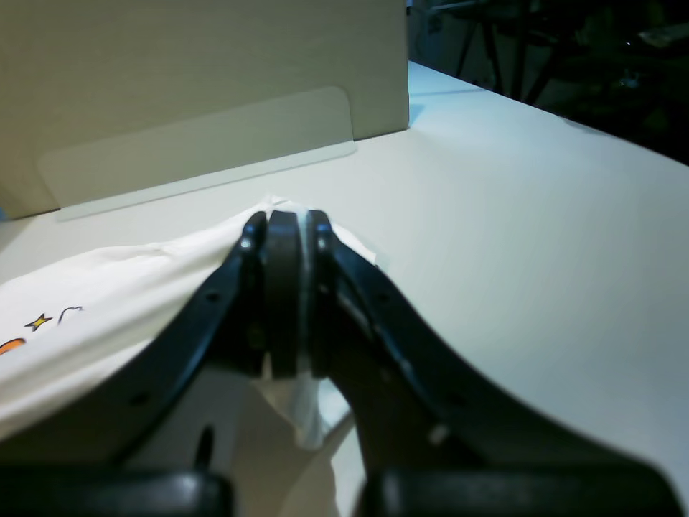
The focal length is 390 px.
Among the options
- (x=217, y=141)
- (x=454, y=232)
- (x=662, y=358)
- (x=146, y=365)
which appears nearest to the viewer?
(x=146, y=365)

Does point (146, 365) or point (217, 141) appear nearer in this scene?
point (146, 365)

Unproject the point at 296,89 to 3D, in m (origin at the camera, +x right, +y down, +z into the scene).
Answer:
(-0.079, -0.276, 0.638)

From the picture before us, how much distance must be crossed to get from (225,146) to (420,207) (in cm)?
35.4

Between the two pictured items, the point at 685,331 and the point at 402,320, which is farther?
the point at 685,331

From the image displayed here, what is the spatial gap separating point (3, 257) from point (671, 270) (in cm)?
78.7

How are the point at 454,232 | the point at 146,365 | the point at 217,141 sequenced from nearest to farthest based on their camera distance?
the point at 146,365, the point at 454,232, the point at 217,141

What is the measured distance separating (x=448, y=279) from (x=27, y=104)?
62.6 centimetres

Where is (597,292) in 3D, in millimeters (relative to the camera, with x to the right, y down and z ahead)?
(226, 31, 367)

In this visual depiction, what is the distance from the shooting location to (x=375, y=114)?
2.301 feet

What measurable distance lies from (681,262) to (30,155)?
842 millimetres

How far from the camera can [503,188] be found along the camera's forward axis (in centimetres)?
53.5

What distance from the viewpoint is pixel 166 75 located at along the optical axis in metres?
0.571

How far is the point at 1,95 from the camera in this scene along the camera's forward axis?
519mm

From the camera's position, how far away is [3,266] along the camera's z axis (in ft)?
1.617

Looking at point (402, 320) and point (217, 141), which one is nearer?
point (402, 320)

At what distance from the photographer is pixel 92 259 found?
1.465 ft

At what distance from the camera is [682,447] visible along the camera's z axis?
25.2 cm

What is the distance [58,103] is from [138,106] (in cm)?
11.0

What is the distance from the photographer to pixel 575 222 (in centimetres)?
45.7

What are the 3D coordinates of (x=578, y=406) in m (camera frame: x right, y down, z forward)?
(0.161, 0.102, 0.281)

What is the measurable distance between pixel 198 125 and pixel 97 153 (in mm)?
166

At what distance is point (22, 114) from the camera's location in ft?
1.776
